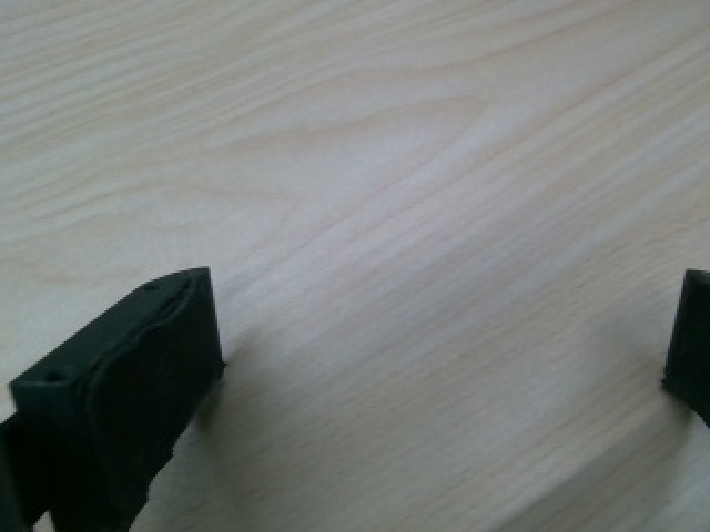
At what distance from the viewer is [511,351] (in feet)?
0.32

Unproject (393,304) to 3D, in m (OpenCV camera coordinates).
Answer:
(0.009, 0.008, 0.104)

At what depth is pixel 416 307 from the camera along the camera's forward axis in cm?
10.3

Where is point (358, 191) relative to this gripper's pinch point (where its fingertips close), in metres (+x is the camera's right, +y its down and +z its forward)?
(-0.019, -0.026, 0.006)

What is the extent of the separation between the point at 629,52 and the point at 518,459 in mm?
118

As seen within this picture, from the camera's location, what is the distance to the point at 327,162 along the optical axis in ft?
0.40

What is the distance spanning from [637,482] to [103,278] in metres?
0.12

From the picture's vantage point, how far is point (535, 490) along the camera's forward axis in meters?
0.09

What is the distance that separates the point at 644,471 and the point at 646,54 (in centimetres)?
11.4

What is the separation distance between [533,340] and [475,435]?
23mm

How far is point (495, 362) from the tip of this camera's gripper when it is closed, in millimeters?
22

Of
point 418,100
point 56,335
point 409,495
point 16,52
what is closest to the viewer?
point 409,495

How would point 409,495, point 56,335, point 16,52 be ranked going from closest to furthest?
point 409,495, point 56,335, point 16,52

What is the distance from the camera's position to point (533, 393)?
0.305 feet

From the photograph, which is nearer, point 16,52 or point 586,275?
point 586,275

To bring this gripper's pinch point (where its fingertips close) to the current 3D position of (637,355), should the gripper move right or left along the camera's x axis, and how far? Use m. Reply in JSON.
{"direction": "right", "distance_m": 0.038}

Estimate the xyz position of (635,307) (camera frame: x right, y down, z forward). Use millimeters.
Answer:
(60, 9, 98)

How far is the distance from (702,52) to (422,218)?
9.9 centimetres

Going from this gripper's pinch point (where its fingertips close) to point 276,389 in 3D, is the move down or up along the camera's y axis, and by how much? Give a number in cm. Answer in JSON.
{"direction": "down", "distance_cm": 1.7}

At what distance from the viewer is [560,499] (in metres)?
0.08

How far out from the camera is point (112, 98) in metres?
0.14

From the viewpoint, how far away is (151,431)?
0.07 metres

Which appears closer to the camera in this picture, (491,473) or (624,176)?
(491,473)

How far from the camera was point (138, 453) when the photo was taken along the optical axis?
67 mm

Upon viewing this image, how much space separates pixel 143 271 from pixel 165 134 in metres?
0.04

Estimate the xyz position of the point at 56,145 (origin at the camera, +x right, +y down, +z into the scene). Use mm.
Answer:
(-78, -32, 134)
